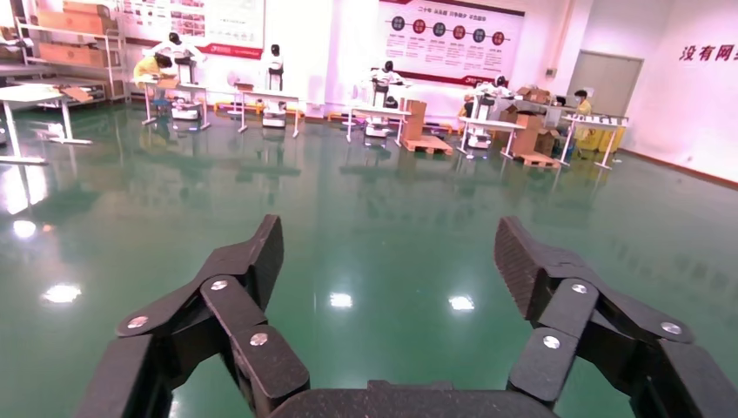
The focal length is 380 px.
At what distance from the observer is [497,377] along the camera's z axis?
1.871m
